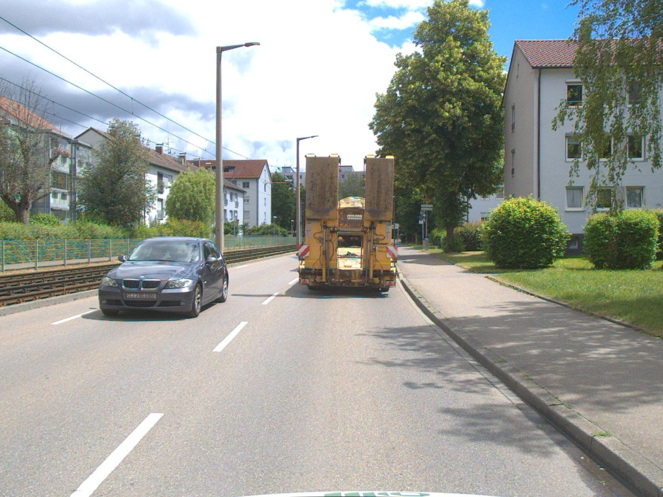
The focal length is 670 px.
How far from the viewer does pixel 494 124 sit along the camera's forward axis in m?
44.5

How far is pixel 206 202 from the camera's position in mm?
69110

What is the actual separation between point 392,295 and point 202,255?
16.9 ft

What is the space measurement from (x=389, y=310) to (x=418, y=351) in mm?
4790

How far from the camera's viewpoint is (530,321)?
1112cm

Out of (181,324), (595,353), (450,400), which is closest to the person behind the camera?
(450,400)

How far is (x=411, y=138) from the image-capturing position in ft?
142

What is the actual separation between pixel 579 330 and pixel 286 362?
4586 millimetres

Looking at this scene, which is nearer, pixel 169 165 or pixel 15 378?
pixel 15 378

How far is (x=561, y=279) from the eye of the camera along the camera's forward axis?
56.1ft

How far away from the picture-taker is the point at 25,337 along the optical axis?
372 inches

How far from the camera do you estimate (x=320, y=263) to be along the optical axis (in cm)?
1679

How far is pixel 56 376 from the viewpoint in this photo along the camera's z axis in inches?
276

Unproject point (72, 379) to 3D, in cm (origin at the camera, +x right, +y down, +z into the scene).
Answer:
(-267, 128, 696)

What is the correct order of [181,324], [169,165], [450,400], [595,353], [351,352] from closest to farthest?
[450,400] → [595,353] → [351,352] → [181,324] → [169,165]

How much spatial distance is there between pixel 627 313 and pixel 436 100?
33220 mm

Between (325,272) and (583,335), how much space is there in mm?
8190

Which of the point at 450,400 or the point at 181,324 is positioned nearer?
the point at 450,400

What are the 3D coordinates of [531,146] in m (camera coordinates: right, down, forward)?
(10.50, -5.10, 34.93)

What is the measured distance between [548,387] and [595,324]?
4.68 meters

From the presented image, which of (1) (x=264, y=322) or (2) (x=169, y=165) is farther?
(2) (x=169, y=165)

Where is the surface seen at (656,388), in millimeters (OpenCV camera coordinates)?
(3083, 1264, 6303)

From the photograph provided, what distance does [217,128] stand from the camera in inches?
1200
